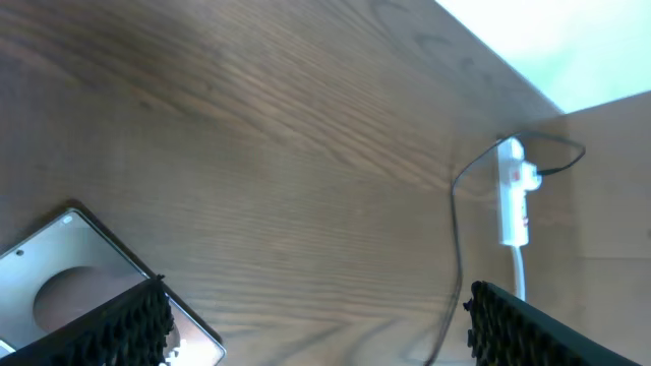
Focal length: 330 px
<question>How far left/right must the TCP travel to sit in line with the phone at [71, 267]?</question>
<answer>Left by 17.7cm.</answer>
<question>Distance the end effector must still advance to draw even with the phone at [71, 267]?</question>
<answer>10.6cm.</answer>
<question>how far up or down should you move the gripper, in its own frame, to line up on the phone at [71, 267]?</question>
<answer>Down by 8.0cm.</answer>
